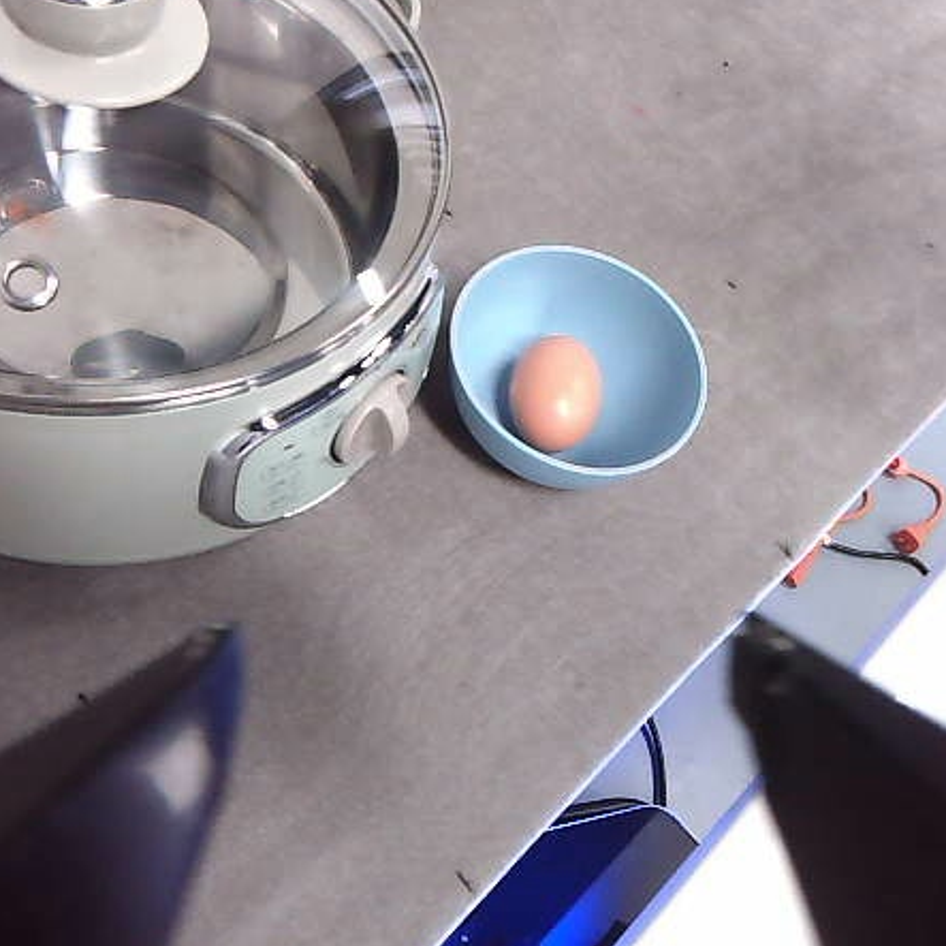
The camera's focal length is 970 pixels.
Operator: For someone standing across from the camera and looking straight back at it, is the lid at column 13, row 248 to the right or left of the egg at column 554, row 381?
(A) right
(B) left
Robot: A
Operator: If the camera were pointing due south, would the egg at column 554, row 381 be west or east of the knob at column 374, row 430?
(A) east
(B) west
Robot: B
Operator: If I poke the right side of the knob at column 374, row 430, as seen in the image, does it move closer to the lid at column 13, row 248?
(A) no
(B) yes
Robot: B
